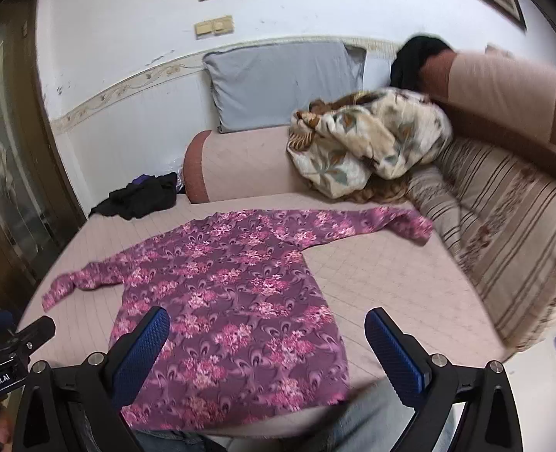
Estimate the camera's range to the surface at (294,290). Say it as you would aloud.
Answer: Forty-five centimetres.
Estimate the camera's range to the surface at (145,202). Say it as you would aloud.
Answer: Seventy-seven centimetres.
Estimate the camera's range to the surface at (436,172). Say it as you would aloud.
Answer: Sixty-six centimetres.
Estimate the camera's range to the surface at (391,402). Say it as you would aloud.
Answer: Eighteen centimetres.
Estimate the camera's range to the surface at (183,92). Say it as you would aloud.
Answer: Eighty-nine centimetres.
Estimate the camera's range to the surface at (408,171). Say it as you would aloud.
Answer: Seventy centimetres.
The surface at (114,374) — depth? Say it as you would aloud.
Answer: Six centimetres.
